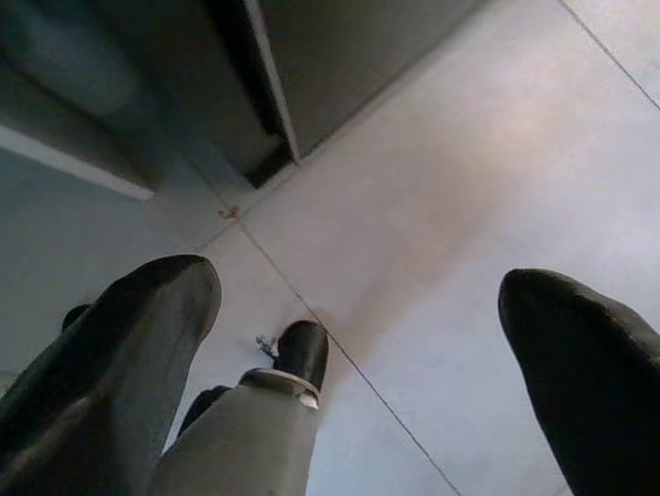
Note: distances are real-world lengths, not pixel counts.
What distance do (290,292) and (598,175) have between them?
0.47m

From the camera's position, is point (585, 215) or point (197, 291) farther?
point (585, 215)

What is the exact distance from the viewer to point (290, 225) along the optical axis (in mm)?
630

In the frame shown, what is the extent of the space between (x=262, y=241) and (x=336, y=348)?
182 mm

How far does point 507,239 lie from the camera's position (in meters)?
0.64

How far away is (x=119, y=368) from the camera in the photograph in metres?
0.06

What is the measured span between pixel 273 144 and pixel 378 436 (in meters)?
0.42

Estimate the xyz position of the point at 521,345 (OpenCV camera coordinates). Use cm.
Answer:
(4.1, 2.1, 9.6)

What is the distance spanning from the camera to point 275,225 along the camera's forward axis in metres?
0.63

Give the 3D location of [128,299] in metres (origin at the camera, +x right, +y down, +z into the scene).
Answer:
(-0.032, 0.008, 0.071)

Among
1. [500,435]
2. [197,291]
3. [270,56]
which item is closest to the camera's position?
[197,291]

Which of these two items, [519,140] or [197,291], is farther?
[519,140]

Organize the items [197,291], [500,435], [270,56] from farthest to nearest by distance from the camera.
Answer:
1. [500,435]
2. [270,56]
3. [197,291]

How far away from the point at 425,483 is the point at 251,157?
0.50 m

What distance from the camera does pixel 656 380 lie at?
62 millimetres

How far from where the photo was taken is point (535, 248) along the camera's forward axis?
637mm

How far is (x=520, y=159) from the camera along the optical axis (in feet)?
2.12

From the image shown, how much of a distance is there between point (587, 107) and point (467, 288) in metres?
0.32

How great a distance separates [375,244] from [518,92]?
12.17 inches

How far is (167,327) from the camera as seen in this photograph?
0.249ft

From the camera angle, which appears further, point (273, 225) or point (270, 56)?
point (273, 225)

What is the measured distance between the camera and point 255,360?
624 mm

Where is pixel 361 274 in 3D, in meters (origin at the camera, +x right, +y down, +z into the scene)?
(0.043, 0.037, 0.626)
